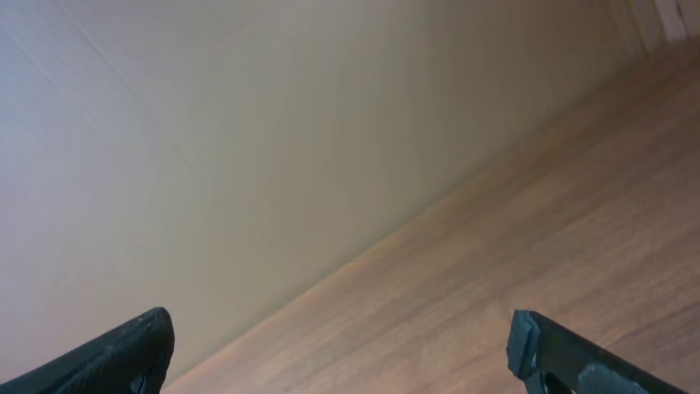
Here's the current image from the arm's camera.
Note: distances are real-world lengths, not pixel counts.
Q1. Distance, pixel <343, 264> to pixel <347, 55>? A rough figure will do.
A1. Measured point to point, pixel <343, 264> and pixel <347, 55> are 37 centimeters apart.

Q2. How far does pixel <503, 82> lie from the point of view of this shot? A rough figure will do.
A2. Pixel <503, 82> appears at a camera distance of 59 centimeters.

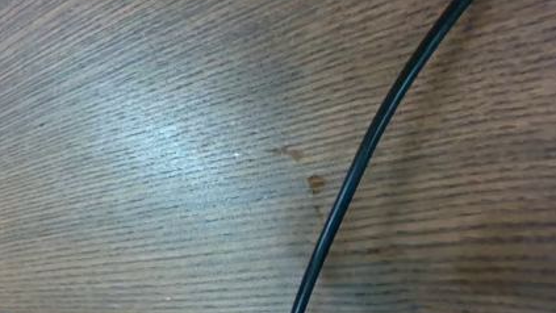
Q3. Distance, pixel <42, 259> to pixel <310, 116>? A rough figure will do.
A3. Measured point to point, pixel <42, 259> and pixel <310, 116> are 14 centimeters apart.

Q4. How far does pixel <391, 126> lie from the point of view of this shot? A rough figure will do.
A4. Pixel <391, 126> appears at a camera distance of 12 centimeters.

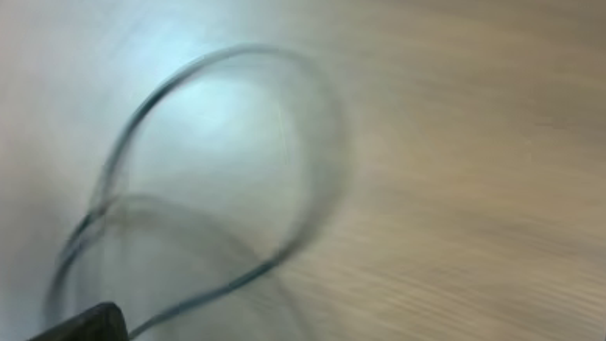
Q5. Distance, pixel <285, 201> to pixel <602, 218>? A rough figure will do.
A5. Measured point to point, pixel <285, 201> and pixel <602, 218> are 15 centimeters apart.

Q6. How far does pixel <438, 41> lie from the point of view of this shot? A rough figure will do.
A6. Pixel <438, 41> appears at a camera distance of 25 centimeters.

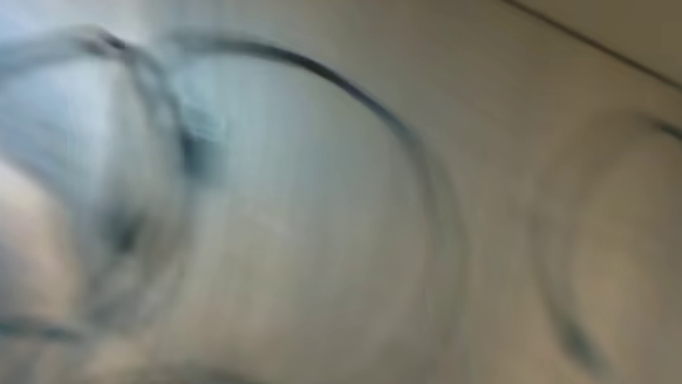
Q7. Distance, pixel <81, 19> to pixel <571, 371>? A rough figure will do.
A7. Measured point to point, pixel <81, 19> and pixel <571, 371> are 30 centimeters apart.

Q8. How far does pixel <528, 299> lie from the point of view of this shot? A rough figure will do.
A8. Pixel <528, 299> appears at a camera distance of 32 centimeters.

